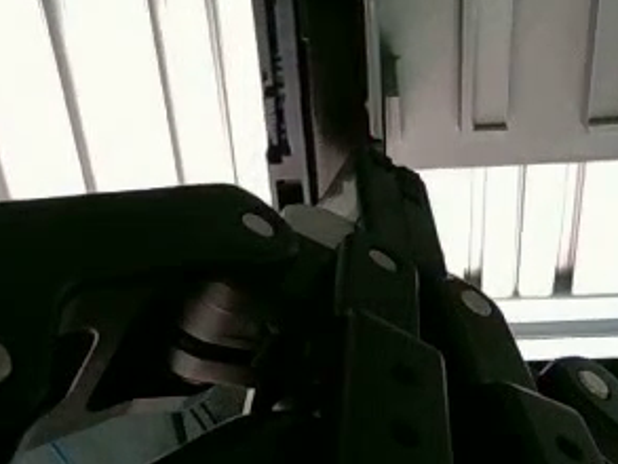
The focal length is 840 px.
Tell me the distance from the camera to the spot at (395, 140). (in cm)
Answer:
32.3 cm
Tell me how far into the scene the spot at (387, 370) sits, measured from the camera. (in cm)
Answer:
9.2 cm
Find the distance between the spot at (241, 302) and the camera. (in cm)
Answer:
10.8 cm
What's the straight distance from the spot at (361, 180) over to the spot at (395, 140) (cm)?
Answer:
17.6 cm
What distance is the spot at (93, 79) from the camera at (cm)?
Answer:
32.9 cm
